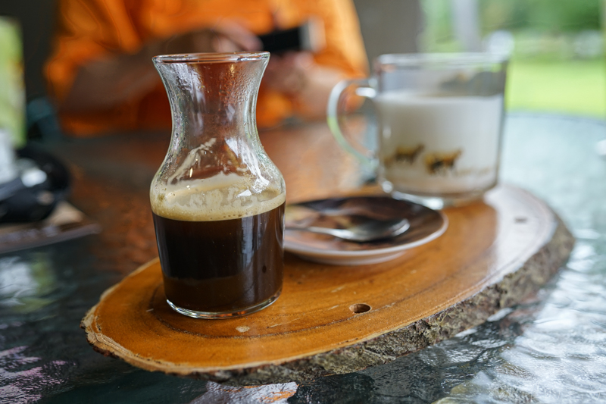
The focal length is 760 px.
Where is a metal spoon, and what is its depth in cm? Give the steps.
Position in the image: (363, 230)
Endpoints: (288, 230), (409, 227)
Apparent span = √((409 - 288)² + (230 - 227)²) = 121 px
Actual span ≈ 6.5 cm
Depth = focal length · actual span / apparent span = 760 · 6.5 / 121 = 40.8 cm
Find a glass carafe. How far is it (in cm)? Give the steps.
Position in the image: (218, 189)
Endpoints: (211, 54), (225, 316)
Apparent span = √((225 - 211)² + (316 - 54)²) = 262 px
Actual span ≈ 11.5 cm
Depth = focal length · actual span / apparent span = 760 · 11.5 / 262 = 33.4 cm
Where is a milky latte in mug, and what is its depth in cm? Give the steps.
Position in the image: (431, 124)
Endpoints: (329, 100), (499, 139)
Apparent span = √((499 - 329)² + (139 - 100)²) = 174 px
Actual span ≈ 10.9 cm
Depth = focal length · actual span / apparent span = 760 · 10.9 / 174 = 47.6 cm
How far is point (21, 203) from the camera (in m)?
0.485
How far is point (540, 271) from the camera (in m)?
0.396
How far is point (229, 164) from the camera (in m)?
0.338
